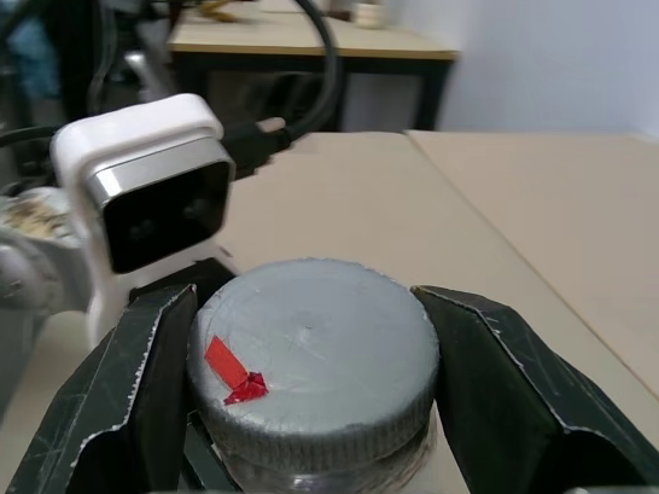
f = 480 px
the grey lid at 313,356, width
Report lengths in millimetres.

44 millimetres

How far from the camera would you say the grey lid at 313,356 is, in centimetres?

8.5 centimetres

